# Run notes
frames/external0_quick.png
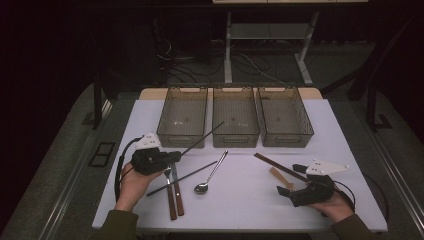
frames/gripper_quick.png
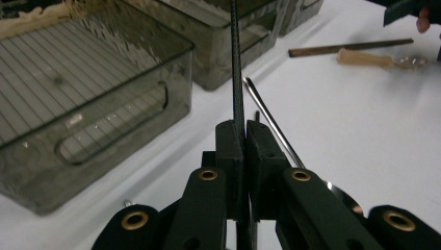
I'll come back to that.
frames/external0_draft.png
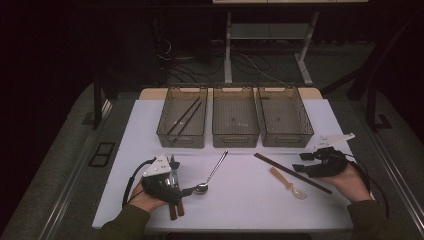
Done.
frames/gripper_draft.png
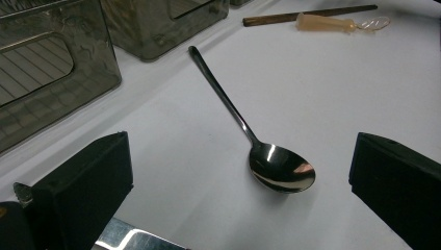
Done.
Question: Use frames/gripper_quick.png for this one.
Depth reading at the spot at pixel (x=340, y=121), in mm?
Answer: 254

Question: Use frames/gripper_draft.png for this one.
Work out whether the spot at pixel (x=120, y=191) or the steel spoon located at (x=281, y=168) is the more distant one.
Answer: steel spoon located at (x=281, y=168)

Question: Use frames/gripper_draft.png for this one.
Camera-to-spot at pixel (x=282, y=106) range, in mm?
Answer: 204

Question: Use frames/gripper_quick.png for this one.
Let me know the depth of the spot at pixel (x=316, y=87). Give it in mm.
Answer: 287

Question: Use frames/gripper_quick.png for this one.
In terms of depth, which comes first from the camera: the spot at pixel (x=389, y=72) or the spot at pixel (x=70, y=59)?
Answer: spot at pixel (x=70, y=59)

